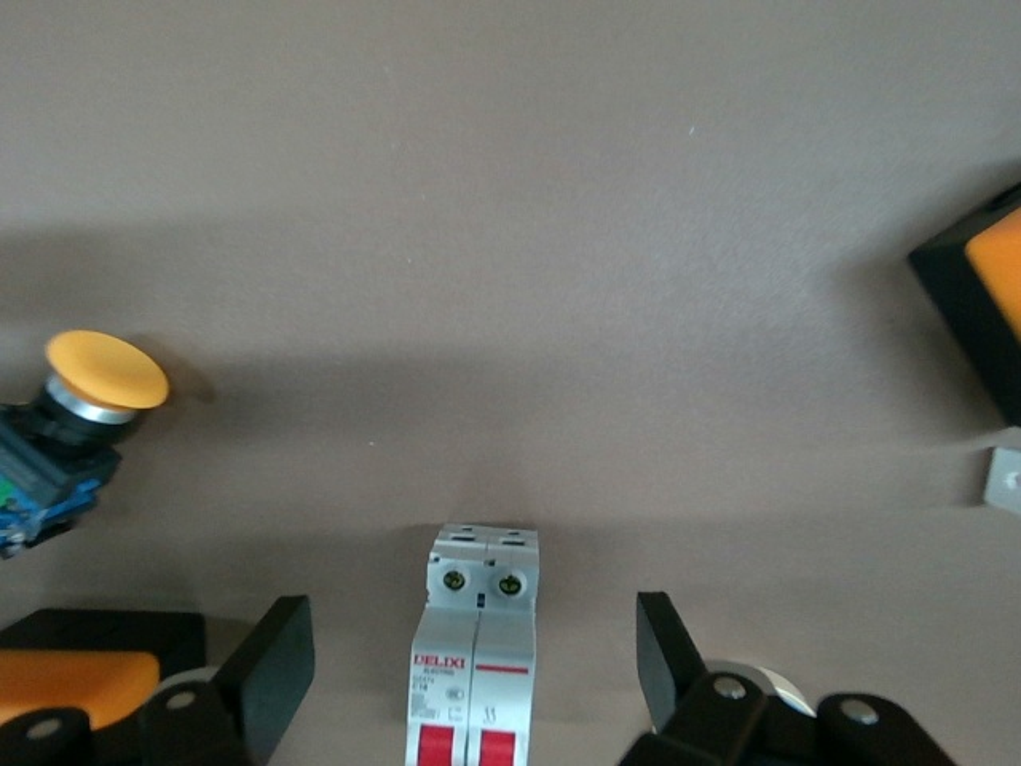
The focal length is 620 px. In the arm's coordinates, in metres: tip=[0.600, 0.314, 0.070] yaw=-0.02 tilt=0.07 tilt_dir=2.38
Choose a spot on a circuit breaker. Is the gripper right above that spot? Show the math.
Circuit breaker: at (480, 647)
Going straight down, the gripper lands at: (486, 557)
Gap right in the image ≈ -0.001 m
Gap up in the image ≈ -0.019 m
Image right, in the arm's axes = (cos(yaw), sin(yaw)) = (cos(-0.02), sin(-0.02)) = (1.000, -0.020)
Image up, in the arm's axes = (-sin(yaw), cos(yaw)) = (0.020, 1.000)
Move = gap right × image right + gap up × image up = -0.001 × (1.000, -0.020) + (-0.019) × (0.020, 1.000) = (-0.001, -0.019) m
Goal = tip + move = (0.600, 0.314) + (-0.001, -0.019) = (0.599, 0.295) m
Distance to move = √((-0.001)² + (-0.019)²) = 0.019 m
Lined up (within 0.02 m)? 0.019 < 0.02, so yes
